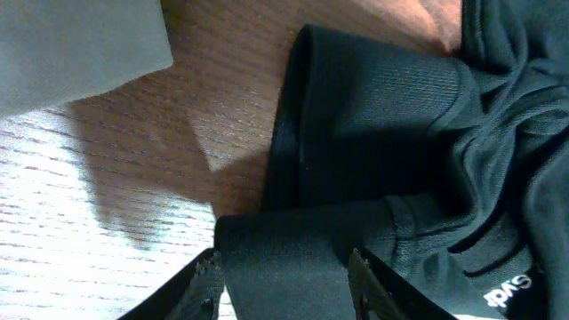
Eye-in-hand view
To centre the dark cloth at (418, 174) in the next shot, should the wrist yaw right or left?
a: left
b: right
b
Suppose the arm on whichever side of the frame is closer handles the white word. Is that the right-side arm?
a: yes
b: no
a
